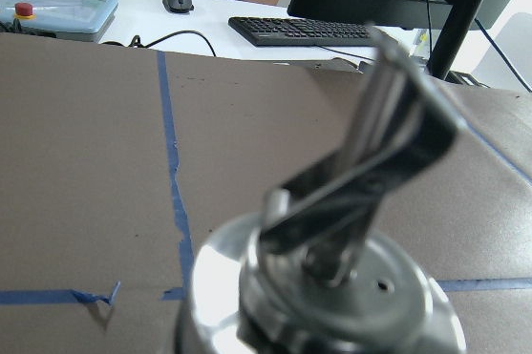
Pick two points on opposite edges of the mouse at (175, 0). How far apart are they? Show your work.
Physical span ≈ 6.8 cm
Opposite edges: (162, 0), (190, 0)
Span in pixels = 190 − 162 = 28 px
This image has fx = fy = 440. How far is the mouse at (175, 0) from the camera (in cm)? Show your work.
Distance from the camera = focal length × physical span ÷ span in pixels = 440 × 6.8 ÷ 28 = 106.9 cm
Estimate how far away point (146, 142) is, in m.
0.410
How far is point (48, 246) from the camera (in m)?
0.292
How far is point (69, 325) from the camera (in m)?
0.250
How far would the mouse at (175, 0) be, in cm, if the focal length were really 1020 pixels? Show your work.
Distance from the camera = focal length × physical span ÷ span in pixels = 1020 × 6.8 ÷ 28 = 247.7 cm
